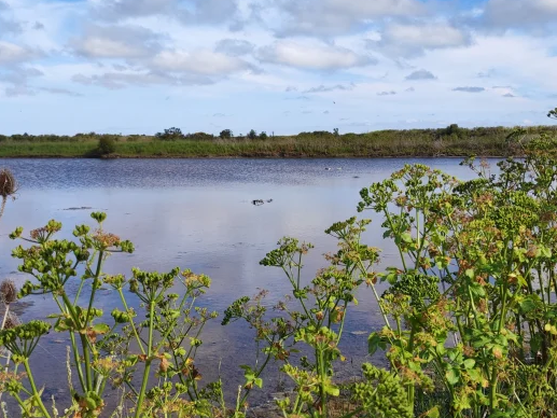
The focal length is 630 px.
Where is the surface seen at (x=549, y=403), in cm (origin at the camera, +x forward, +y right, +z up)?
(347, 152, -109)

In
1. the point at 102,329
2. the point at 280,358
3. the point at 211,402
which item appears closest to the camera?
the point at 102,329

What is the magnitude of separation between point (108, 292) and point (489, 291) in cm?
646

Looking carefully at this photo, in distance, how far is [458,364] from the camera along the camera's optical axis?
2.41m

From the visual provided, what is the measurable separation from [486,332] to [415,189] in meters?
1.05

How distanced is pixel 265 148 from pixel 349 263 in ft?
134

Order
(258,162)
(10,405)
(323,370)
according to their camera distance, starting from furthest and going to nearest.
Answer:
(258,162) > (10,405) > (323,370)

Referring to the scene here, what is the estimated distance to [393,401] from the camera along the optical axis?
1747mm

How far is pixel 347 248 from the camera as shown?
3.42 metres

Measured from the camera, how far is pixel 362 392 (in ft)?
5.91

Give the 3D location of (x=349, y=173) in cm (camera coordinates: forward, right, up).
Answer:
(2772, 316, 155)

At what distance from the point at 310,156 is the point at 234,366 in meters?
36.1

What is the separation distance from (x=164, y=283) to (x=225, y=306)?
5.08 metres

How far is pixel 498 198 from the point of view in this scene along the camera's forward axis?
4073mm

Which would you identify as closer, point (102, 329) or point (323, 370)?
point (102, 329)

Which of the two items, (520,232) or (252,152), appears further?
(252,152)

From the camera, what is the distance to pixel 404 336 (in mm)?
2588

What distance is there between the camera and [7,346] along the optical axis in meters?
1.95

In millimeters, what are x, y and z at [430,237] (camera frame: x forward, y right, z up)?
(3233, 789, -148)

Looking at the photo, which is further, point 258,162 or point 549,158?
point 258,162

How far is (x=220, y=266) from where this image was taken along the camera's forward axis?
9562mm

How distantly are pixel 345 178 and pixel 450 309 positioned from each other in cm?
2288

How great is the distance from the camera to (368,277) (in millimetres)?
3267
